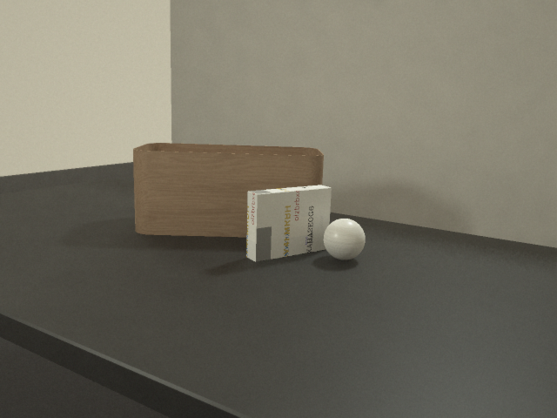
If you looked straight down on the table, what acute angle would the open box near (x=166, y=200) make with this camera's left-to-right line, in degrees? 1
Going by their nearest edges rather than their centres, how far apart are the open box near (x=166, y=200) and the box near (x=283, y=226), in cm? 3.8
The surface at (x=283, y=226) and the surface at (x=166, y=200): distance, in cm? 20.3
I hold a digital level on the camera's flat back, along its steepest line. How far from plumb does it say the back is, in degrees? 12
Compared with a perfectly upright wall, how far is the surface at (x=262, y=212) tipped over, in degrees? 0
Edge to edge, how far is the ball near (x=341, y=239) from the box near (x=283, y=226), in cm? 1.7
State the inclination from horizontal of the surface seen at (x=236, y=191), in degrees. 90
